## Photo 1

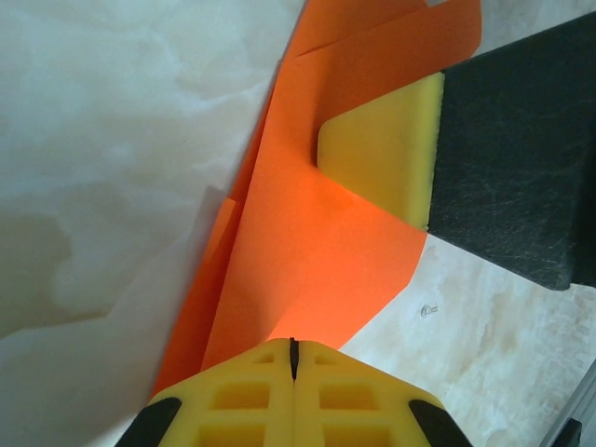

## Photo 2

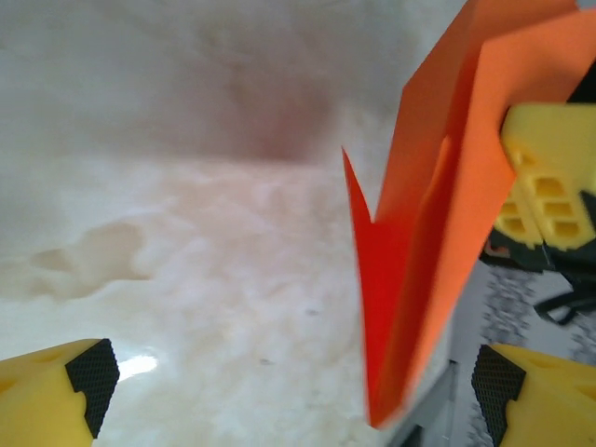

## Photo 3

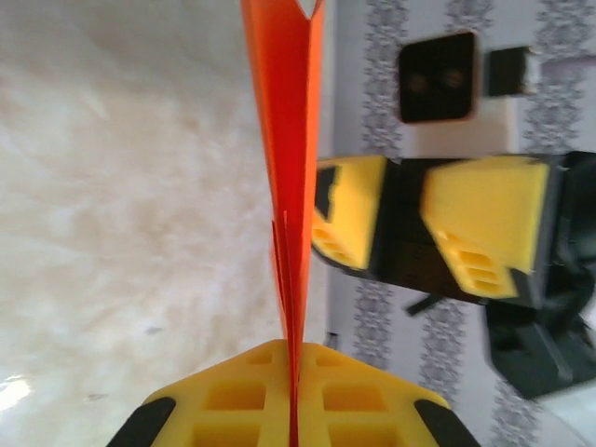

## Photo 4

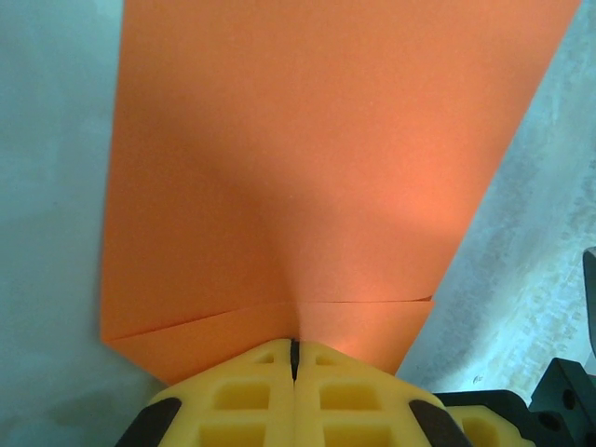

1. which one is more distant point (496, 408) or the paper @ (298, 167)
point (496, 408)
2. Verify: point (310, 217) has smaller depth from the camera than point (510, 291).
yes
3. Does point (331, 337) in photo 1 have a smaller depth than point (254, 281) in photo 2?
yes
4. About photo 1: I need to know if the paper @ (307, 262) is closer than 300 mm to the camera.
yes
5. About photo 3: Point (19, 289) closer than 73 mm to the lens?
no
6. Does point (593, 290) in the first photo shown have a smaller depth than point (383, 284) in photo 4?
no
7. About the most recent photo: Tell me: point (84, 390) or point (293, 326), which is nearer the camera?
point (84, 390)
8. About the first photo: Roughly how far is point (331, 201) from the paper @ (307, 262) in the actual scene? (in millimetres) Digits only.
21
